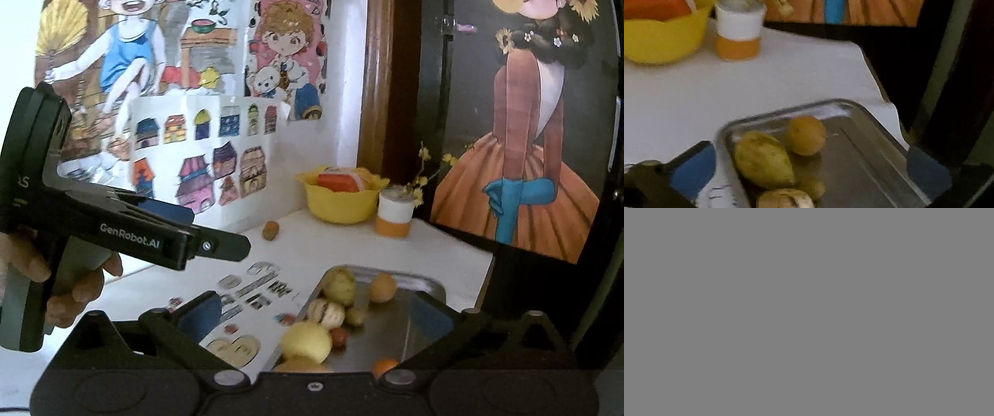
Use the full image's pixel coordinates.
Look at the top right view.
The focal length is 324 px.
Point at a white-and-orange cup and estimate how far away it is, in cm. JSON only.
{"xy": [739, 31], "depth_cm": 50.9}
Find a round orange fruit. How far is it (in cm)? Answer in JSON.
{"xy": [807, 135], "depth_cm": 35.8}
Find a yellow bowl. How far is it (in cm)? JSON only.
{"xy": [656, 26], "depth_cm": 41.7}
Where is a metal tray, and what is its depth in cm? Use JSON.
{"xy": [865, 157], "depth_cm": 38.1}
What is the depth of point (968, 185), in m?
0.082
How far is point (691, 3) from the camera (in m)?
0.473
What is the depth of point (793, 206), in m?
0.262
